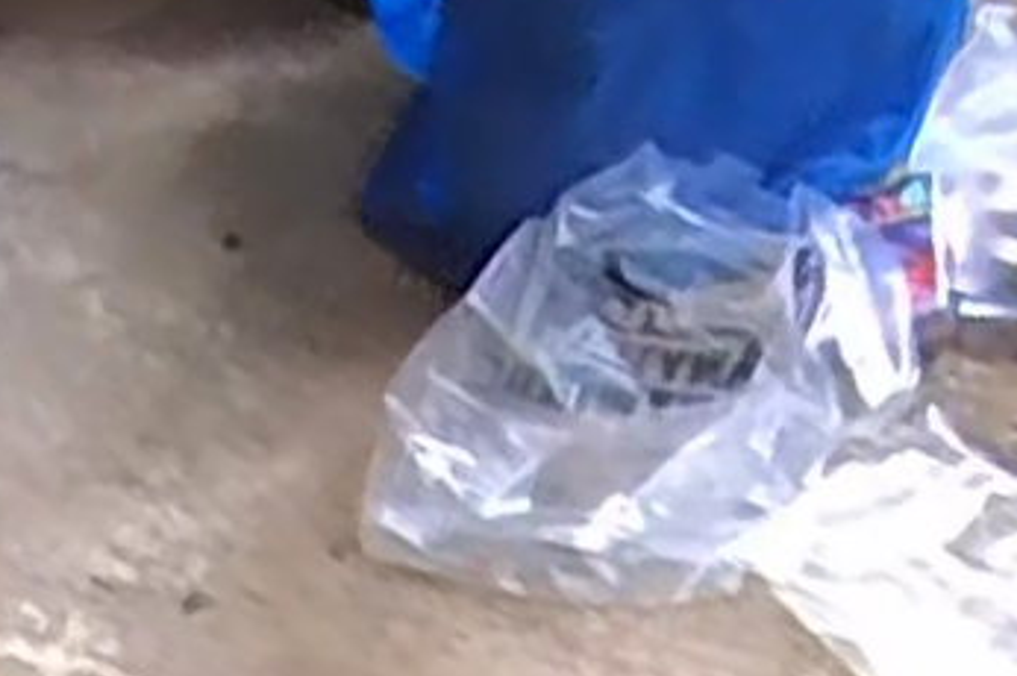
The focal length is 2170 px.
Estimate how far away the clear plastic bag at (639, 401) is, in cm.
86.8
